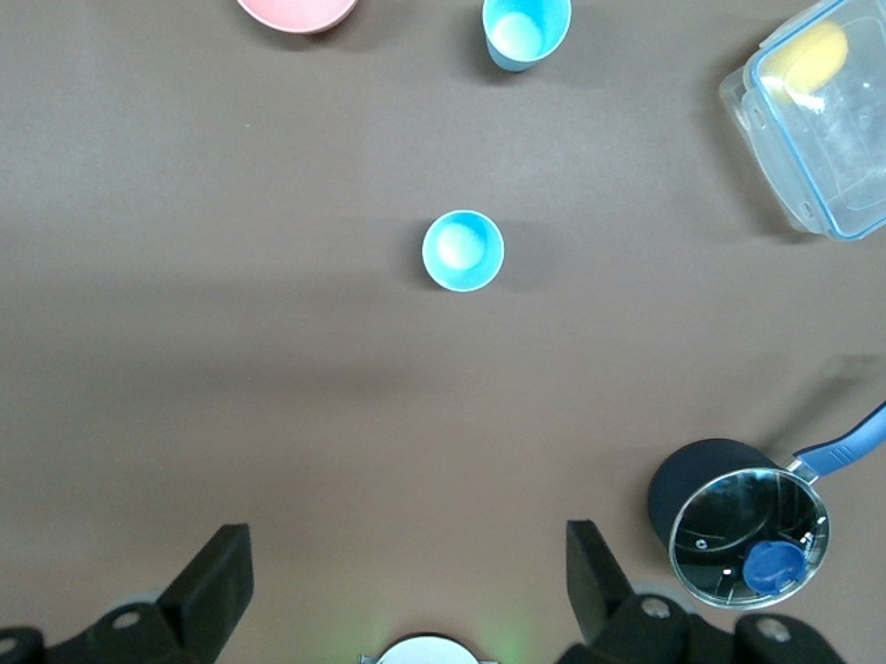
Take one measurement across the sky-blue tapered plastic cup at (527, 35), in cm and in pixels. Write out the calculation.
True size ≈ 7.7 cm
Endpoints: (486, 35), (564, 35)
Apparent size = 564 − 486 = 78 px
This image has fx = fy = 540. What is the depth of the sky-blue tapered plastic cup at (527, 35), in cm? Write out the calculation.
Distance from the camera = focal length × true size ÷ apparent size = 540 × 7.7 ÷ 78 = 53.3 cm
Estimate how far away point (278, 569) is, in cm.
68.0
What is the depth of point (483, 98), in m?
0.548
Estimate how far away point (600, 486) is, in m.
0.649
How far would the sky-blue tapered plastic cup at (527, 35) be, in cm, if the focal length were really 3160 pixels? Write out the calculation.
Distance from the camera = focal length × true size ÷ apparent size = 3160 × 7.7 ÷ 78 = 311.9 cm
